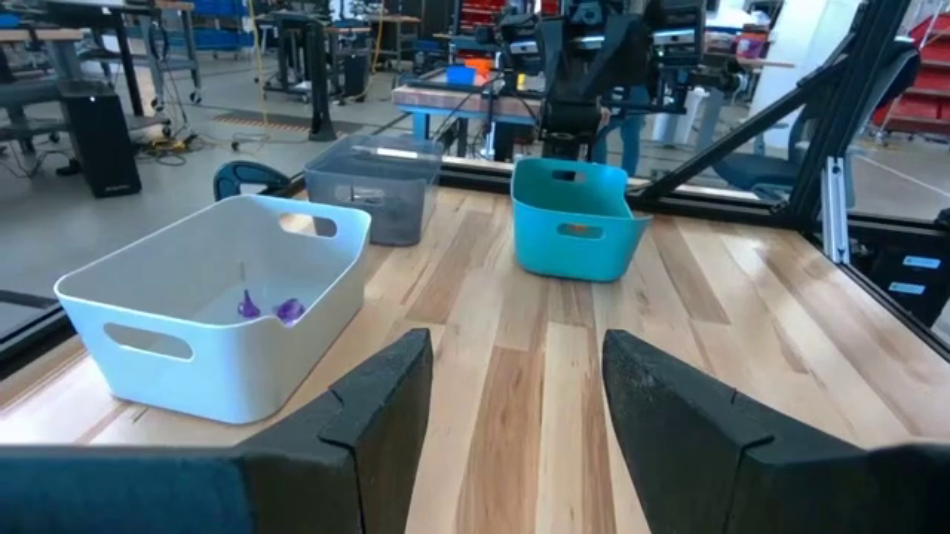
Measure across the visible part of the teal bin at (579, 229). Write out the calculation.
Real size ~ 13.1 cm
Edges: (514, 212), (645, 228)
Size in the image = sqrt((645 - 514)**2 + (228 - 212)**2) = 132 px
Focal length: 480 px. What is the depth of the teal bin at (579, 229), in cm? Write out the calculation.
Distance from the camera = focal length * real size / size in the image = 480 * 13.1 / 132 = 47.6 cm
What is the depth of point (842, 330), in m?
0.468
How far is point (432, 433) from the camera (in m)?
0.315
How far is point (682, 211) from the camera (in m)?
0.729
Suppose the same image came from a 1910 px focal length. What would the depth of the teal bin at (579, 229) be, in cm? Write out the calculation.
Distance from the camera = focal length * real size / size in the image = 1910 * 13.1 / 132 = 189.6 cm
